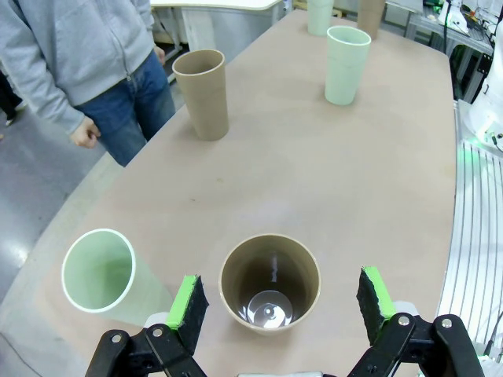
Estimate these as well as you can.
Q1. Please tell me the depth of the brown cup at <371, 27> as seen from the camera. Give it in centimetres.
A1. Maybe 74 cm.

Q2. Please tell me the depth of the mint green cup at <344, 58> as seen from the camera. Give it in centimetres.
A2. Maybe 48 cm.

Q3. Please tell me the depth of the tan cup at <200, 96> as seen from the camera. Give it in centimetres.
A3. Maybe 45 cm.

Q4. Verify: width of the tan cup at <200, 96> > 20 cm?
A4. No.

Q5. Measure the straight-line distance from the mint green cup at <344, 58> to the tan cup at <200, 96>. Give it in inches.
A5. Approximately 11 in.

